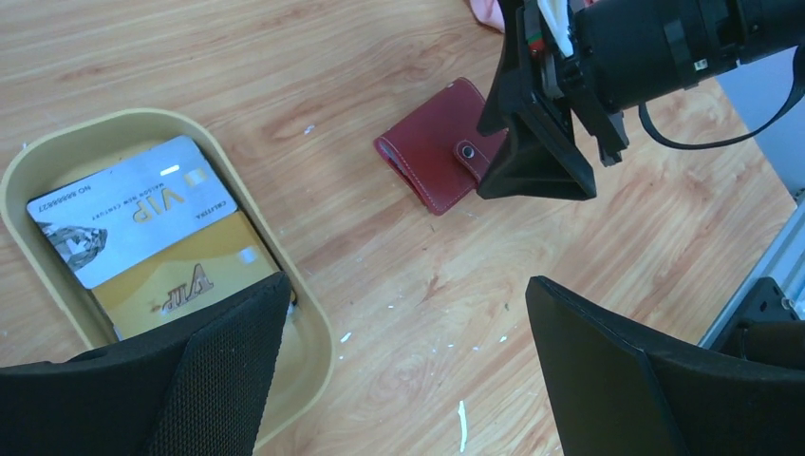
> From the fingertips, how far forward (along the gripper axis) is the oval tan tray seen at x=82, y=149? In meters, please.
~0.091 meters
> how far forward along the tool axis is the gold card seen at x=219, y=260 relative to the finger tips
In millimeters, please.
~56 millimeters
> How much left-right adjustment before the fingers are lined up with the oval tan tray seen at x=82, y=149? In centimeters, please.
17.9 centimeters to the left
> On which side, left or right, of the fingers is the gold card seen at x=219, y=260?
Left
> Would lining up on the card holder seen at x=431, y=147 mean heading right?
Yes
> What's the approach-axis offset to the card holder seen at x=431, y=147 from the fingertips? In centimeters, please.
~17.2 centimeters
